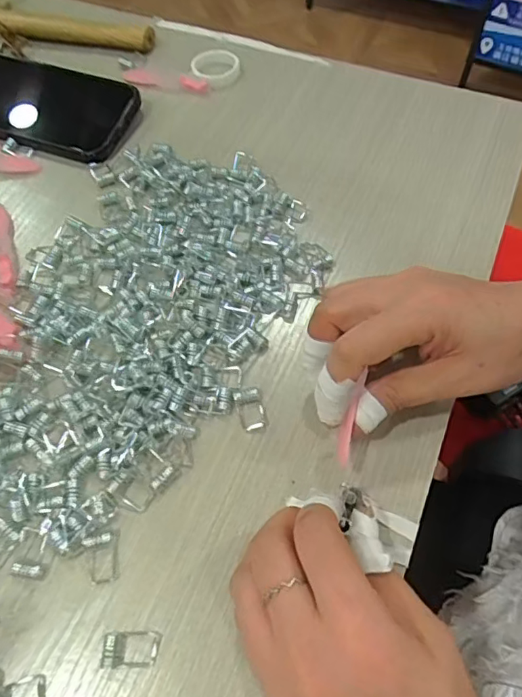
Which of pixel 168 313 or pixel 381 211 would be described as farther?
pixel 381 211

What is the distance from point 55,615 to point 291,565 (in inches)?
4.89

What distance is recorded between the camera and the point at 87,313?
32.5cm

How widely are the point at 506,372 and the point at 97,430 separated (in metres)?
0.21

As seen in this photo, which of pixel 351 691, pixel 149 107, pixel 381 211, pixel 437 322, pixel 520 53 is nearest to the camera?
pixel 351 691

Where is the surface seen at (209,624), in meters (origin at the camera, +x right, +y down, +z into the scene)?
(-0.023, 0.125, 0.249)

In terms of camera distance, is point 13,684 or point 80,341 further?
point 80,341

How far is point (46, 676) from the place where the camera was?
0.797 ft

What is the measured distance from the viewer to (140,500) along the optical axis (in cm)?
27.7

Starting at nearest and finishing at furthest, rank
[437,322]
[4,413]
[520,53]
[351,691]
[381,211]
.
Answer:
[351,691]
[437,322]
[4,413]
[381,211]
[520,53]

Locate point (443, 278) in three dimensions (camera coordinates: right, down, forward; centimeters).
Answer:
(8.6, -3.3, 24.4)

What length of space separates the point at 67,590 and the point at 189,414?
0.10m

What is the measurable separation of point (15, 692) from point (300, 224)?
11.42 inches

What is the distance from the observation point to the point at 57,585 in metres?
0.26

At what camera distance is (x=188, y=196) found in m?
0.36

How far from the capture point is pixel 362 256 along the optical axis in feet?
1.14

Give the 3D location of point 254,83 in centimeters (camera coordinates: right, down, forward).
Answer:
(-0.5, -21.6, 42.2)

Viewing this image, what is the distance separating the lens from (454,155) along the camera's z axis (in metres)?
0.38

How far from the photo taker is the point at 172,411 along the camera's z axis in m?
0.29

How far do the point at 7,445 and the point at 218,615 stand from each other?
14.1 cm

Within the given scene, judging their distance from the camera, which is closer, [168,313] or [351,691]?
[351,691]

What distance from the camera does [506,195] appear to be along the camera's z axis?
1.184 feet

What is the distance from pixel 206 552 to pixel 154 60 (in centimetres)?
39.1
